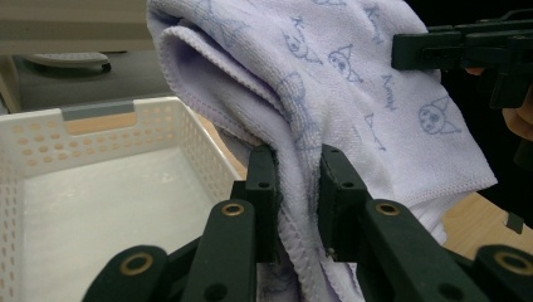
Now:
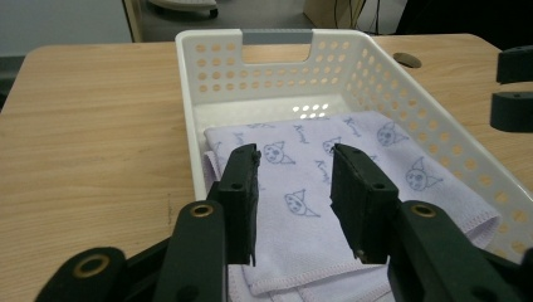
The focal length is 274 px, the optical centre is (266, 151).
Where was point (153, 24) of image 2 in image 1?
[34, 83]
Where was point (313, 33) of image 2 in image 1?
[134, 104]
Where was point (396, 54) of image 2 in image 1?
hidden
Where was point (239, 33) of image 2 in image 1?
[58, 112]
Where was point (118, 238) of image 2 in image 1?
out of view
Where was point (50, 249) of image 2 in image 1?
out of view
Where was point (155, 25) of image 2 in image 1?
[36, 84]
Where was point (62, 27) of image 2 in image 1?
out of view
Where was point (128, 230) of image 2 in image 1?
out of view
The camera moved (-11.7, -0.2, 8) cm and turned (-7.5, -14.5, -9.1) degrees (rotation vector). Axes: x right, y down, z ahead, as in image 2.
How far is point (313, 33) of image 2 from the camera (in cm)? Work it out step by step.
Same point in image 1: (134, 104)
Lens distortion: small
With the camera's turn undone = (134, 104) rotated by (7.5, 14.5, 9.1) degrees = (220, 57)
Disparity in x = 220 − 313 = -93 px
Pixels from centre = 220 − 266 = -46 px
Depth = (focal length × move right − pixels from centre × move ahead) ÷ disparity = (274 × (-11.7) − (-46) × 8) ÷ (-93) = (-3205.8 − (-368)) ÷ (-93) = -2837.8 ÷ (-93) = 30.5 cm
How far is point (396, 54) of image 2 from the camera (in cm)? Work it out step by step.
Same point in image 1: hidden, so can't triangulate
Depth ≈ 46.9 cm
